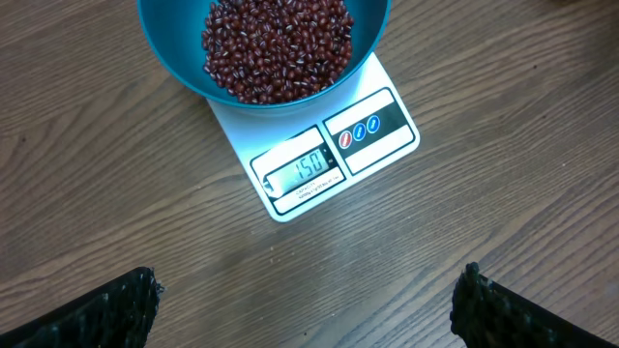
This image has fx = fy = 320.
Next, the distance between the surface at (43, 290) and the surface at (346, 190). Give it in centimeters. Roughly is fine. 29
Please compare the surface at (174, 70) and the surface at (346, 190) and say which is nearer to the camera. surface at (174, 70)
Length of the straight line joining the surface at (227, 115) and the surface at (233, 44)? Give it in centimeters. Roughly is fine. 6
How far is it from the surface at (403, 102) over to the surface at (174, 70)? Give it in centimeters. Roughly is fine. 20
